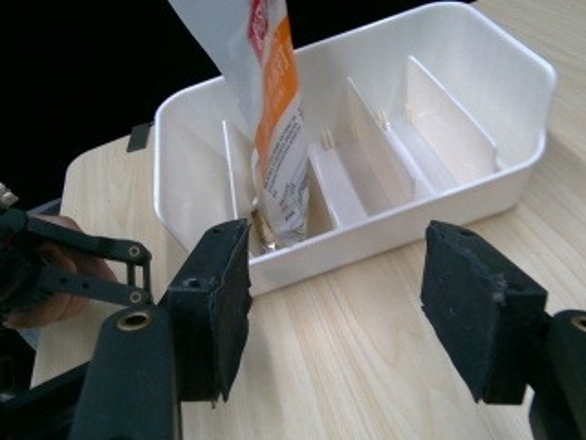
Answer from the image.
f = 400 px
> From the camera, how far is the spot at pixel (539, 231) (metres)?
0.256 m
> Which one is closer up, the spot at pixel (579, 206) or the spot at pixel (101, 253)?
the spot at pixel (101, 253)
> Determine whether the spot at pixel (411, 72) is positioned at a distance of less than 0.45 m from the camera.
yes
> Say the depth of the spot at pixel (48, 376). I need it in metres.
0.279 m
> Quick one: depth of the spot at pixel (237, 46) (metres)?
0.157 m
